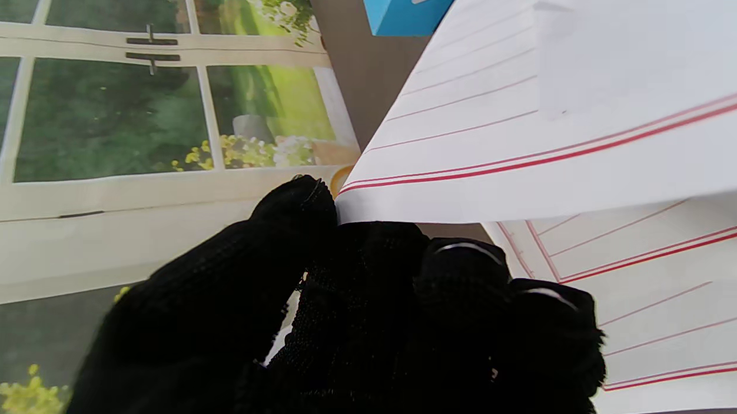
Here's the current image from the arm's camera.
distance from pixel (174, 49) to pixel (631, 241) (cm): 57.6
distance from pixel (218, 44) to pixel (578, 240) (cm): 54.4
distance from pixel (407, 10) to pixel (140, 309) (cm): 27.2
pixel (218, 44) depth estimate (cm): 50.1
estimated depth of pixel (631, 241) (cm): 16.8
